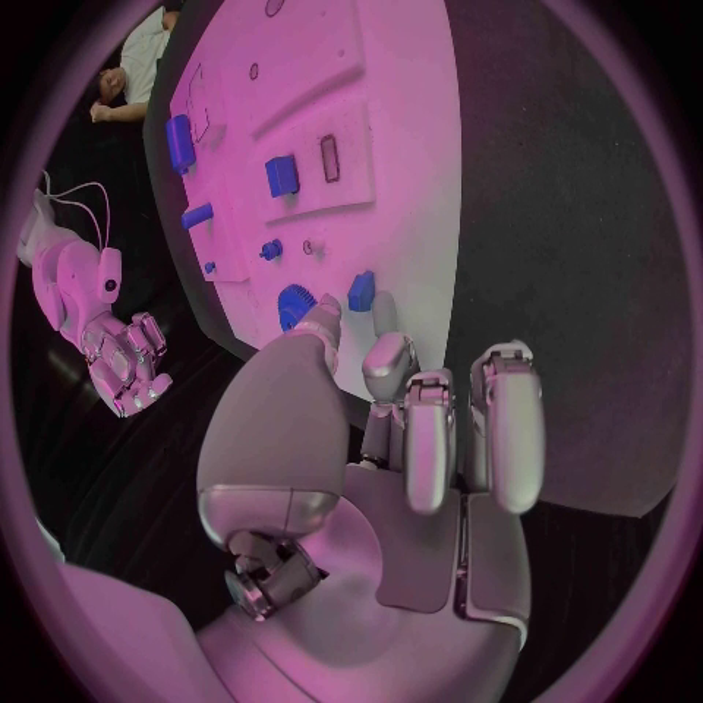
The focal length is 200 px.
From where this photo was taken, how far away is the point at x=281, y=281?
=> It's 0.206 meters away.
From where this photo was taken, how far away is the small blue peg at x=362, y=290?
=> It's 0.135 meters away.
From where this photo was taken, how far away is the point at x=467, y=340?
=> It's 0.136 meters away.
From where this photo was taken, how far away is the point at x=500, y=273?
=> It's 0.102 meters away.
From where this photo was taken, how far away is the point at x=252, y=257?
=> It's 0.212 meters away.
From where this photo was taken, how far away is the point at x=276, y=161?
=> It's 0.107 meters away.
